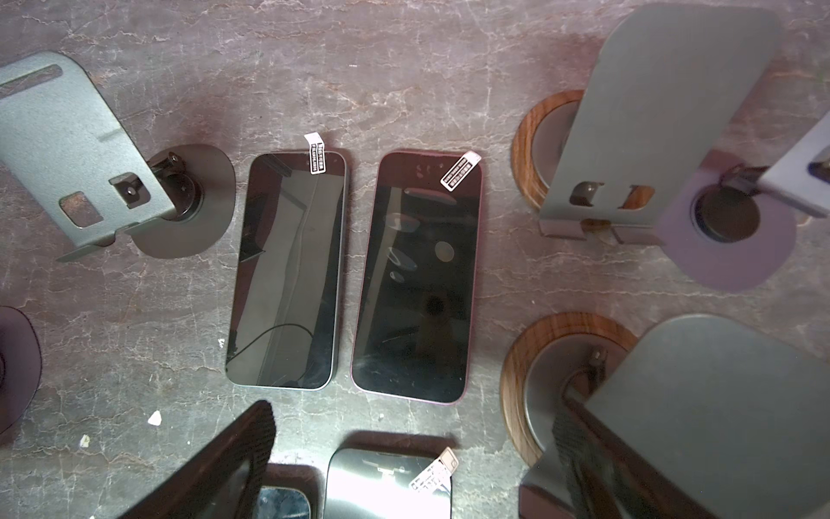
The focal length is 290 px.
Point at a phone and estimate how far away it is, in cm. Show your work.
Location: (419, 276)
Edges: (365, 270), (474, 281)
Span in pixels = √((474 − 365)² + (281 − 270)²) = 110 px
Physical span ≈ 6.9 cm
Depth = focal length × physical span / span in pixels = 290 × 6.9 / 110 = 18.2 cm
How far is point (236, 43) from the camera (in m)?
0.240
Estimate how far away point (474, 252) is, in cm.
18.4
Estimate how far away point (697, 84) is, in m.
0.125
